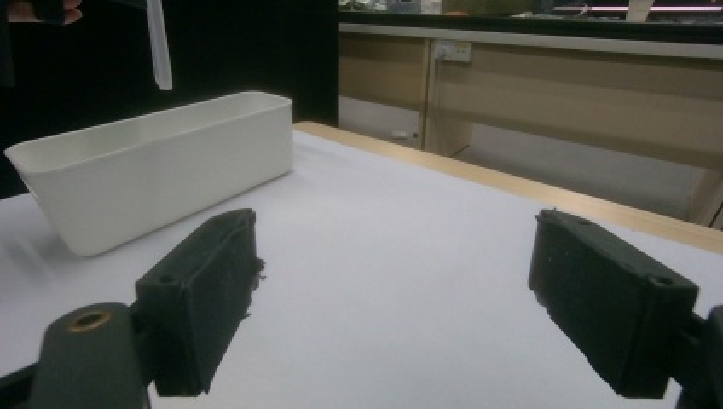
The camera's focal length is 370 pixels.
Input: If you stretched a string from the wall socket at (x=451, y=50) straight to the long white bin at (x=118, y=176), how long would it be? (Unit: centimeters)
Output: The distance is about 164.1 cm.
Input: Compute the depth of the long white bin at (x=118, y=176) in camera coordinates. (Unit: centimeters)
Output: Maybe 32.8 cm.
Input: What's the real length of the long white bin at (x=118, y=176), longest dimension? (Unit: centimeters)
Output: My estimate is 25.2 cm.
